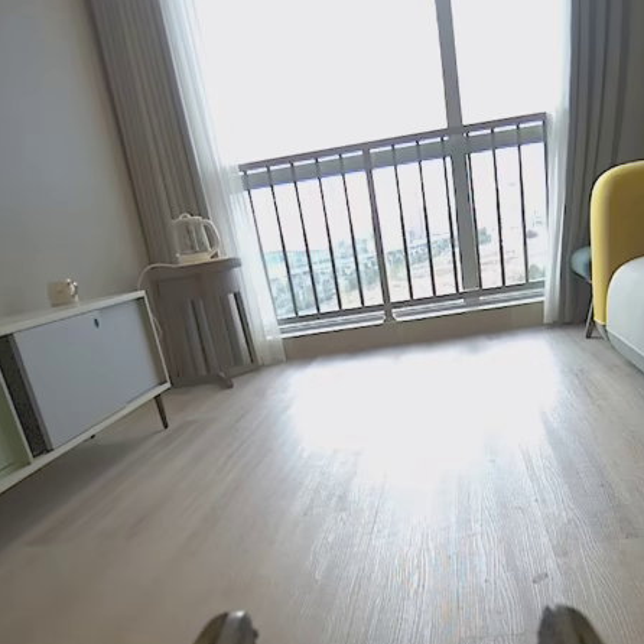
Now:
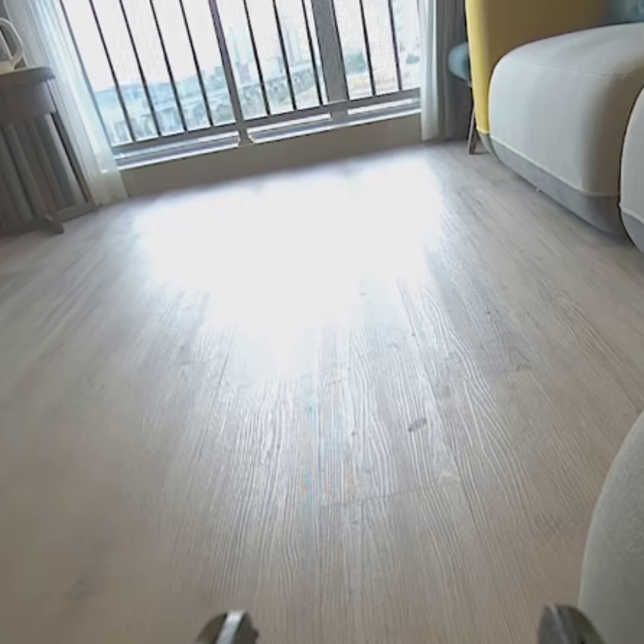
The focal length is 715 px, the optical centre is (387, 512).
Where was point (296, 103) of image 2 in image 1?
[436, 289]
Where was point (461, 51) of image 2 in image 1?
[583, 254]
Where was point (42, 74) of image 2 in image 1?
[232, 263]
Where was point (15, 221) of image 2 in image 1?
[192, 375]
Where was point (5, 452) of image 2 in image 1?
[197, 572]
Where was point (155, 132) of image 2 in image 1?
[314, 308]
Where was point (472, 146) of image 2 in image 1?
[589, 331]
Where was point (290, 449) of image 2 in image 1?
[434, 589]
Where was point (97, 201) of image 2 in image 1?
[260, 362]
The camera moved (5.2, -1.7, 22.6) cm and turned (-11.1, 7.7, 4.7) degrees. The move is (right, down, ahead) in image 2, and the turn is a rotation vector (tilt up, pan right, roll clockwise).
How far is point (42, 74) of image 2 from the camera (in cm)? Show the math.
In image 1: (232, 263)
Lens distortion: too large to triangulate
Depth by eye ~ 262.9 cm
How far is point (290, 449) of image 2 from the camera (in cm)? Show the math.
In image 1: (434, 589)
Lens distortion: small
With the camera's turn undone = (434, 589) rotated by (11.1, -7.7, -4.7) degrees = (338, 450)
Shift in x = 338 - 290 = 48 px
Pixels from centre = 338 - 387 = -49 px
Depth = (focal length * move right - pixels from centre * move ahead) / shift = (715 * 5.2 - (-49) * 22.6) / 48 = (3718 - (-1107.4)) / 48 = 4825.4 / 48 = 100.5 cm
